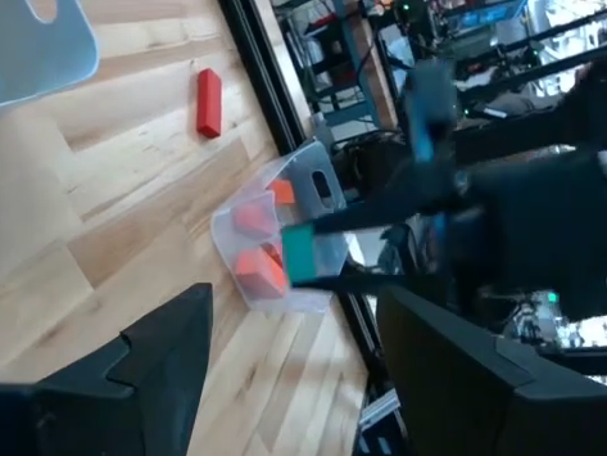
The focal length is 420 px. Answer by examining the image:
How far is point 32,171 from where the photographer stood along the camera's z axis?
0.258 m

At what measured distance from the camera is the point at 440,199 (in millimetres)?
239

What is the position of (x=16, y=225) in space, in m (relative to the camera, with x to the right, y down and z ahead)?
(-0.179, -0.002, 0.242)

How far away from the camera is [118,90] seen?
1.122 ft

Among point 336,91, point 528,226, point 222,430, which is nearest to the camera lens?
point 528,226

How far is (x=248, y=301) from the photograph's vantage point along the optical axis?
44.7 cm

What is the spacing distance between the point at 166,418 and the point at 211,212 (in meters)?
0.374

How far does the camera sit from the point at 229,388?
1.304 feet

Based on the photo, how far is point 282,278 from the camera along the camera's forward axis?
0.420 meters

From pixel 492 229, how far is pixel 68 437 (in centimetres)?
22.3

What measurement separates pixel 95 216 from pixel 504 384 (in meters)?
0.299

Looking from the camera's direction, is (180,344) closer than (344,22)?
Yes

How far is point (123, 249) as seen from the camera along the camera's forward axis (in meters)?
0.315

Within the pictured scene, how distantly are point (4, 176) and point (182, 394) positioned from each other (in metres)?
0.241

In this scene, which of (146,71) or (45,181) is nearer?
(45,181)

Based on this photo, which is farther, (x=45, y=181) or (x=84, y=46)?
(x=45, y=181)

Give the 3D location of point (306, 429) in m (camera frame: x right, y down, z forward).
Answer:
(0.002, 0.250, 0.513)

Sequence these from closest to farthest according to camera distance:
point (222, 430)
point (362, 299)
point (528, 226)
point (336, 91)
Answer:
point (528, 226), point (222, 430), point (362, 299), point (336, 91)

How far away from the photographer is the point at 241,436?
39.9 centimetres

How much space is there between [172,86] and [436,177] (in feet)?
0.957

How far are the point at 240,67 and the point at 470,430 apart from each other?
549 mm

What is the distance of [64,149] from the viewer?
0.931 ft

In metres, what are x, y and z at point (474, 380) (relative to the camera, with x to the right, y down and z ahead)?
(0.028, 0.025, 0.071)
